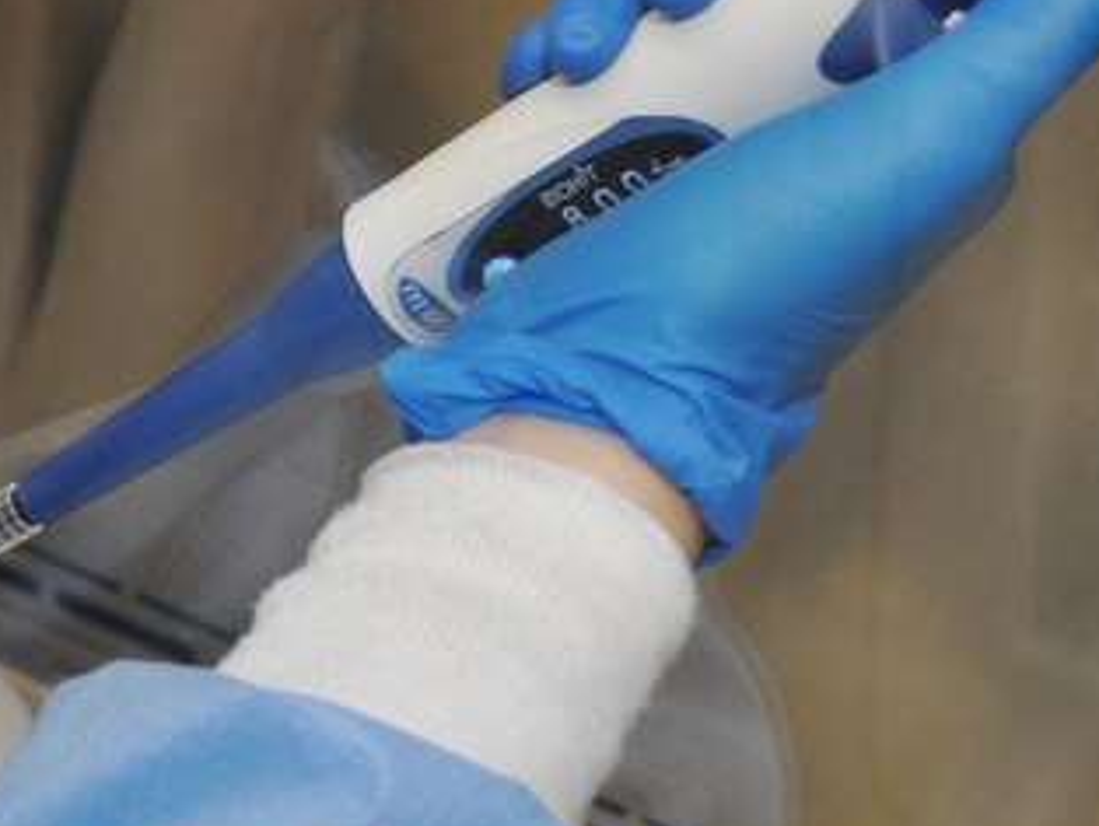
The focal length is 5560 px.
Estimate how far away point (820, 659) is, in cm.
128.9
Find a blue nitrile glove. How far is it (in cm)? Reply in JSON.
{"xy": [782, 194], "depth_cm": 106.0}
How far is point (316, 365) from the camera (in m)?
1.184
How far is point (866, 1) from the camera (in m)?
1.098
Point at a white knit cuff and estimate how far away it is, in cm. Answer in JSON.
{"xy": [484, 614], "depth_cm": 102.8}
